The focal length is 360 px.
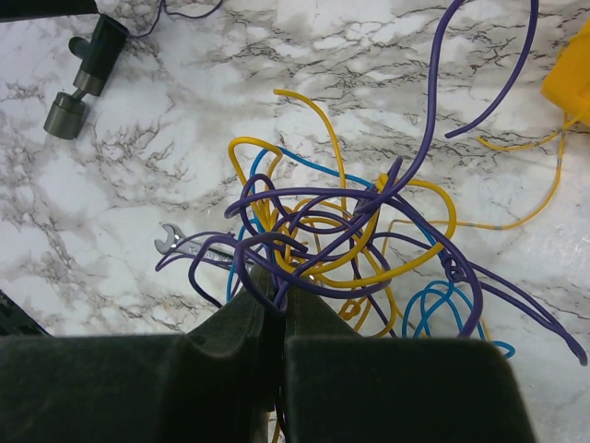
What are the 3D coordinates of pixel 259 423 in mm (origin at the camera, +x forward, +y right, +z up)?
(70, -7, -39)

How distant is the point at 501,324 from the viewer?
0.184 m

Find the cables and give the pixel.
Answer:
(341, 231)

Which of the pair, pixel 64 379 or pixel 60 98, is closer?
pixel 64 379

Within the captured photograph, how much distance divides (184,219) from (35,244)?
218 mm

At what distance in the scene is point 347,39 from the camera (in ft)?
0.810

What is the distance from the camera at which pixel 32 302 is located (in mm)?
378

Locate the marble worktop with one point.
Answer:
[138, 175]

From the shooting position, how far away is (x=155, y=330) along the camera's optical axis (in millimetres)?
293

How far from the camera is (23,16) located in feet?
0.958

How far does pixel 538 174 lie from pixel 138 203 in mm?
299

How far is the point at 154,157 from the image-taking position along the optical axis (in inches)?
12.58

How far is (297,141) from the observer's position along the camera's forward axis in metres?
0.254

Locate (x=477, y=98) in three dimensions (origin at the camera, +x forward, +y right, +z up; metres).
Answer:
(0.204, 0.102, 0.071)

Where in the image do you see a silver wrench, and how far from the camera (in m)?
(189, 247), 0.285 m

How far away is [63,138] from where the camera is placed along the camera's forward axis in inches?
14.36

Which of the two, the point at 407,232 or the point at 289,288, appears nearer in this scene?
the point at 289,288

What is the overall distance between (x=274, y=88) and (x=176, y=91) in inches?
4.05

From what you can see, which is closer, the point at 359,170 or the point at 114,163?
the point at 359,170

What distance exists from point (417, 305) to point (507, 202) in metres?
0.073
